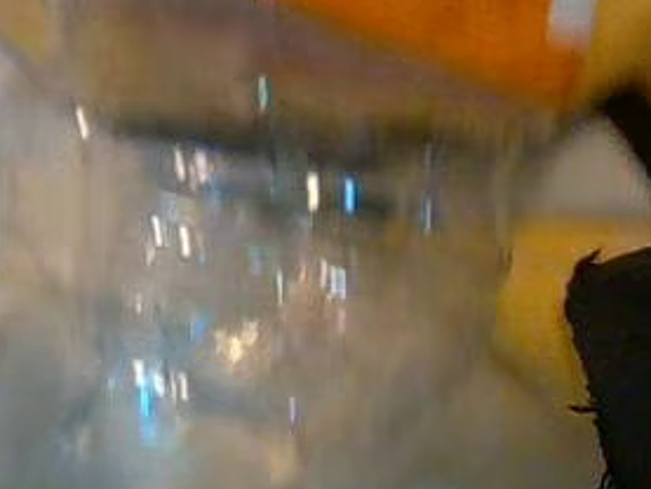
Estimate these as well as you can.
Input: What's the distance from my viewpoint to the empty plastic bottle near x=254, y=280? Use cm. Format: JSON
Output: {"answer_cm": 8.6}
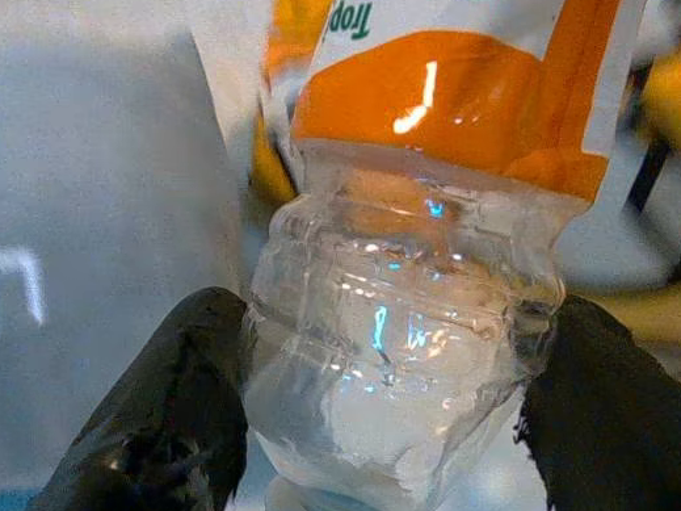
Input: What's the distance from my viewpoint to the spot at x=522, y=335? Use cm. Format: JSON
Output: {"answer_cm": 7.7}
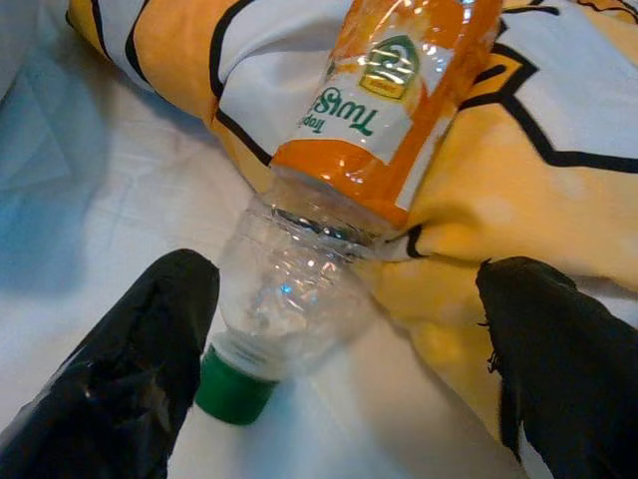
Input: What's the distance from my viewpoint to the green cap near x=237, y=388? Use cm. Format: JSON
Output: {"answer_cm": 14.1}
